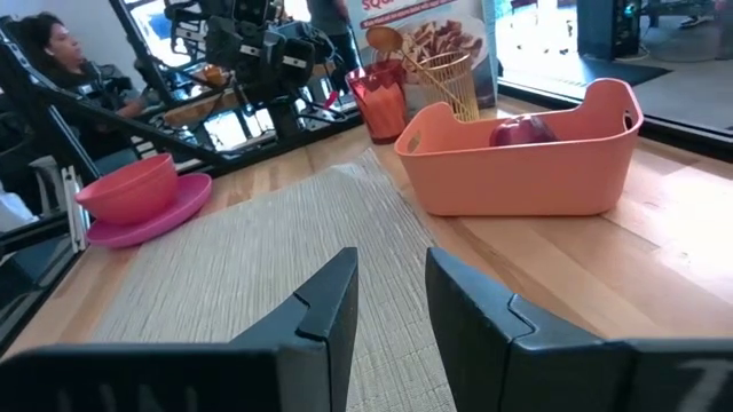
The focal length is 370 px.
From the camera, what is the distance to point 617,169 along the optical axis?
28.2 centimetres

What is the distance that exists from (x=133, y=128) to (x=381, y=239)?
51.4 cm

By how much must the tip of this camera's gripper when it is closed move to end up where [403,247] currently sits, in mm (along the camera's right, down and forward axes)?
(26, 21, 243)

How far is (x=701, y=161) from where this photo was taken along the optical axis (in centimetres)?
33.7

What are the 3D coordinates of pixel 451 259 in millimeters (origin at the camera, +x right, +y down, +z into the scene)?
(22, 14, 96)

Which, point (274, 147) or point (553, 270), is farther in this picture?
point (274, 147)

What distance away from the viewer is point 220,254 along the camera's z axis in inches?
17.38

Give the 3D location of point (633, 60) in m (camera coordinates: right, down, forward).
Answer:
(2.176, -1.184, 2.957)

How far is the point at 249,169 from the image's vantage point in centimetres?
68.1

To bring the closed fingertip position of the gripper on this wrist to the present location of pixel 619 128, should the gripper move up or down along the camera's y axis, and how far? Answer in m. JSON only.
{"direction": "up", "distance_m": 0.091}

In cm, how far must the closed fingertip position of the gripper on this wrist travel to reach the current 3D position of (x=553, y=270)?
21.6

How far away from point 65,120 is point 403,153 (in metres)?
0.610

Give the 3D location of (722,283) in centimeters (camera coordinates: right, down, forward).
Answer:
(22.5, 4.9, 23.1)

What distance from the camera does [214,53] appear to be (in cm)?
47.5

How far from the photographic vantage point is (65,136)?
597mm

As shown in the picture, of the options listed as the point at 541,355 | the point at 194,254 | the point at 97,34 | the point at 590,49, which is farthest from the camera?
the point at 590,49

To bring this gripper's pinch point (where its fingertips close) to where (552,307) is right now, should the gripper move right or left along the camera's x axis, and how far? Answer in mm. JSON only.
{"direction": "right", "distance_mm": 118}

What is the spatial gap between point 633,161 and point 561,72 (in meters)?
3.392

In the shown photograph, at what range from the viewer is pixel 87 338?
1.216 feet

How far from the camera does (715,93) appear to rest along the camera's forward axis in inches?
83.90

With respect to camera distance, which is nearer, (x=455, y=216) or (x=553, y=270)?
(x=553, y=270)

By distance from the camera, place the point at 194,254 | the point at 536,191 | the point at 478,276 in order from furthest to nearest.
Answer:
1. the point at 194,254
2. the point at 536,191
3. the point at 478,276

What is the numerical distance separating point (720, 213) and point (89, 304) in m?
0.621

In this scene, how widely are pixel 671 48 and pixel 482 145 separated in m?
3.598

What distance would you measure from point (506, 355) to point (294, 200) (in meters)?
0.467

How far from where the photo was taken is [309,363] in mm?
45

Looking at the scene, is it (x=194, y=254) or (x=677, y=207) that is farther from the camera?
(x=194, y=254)
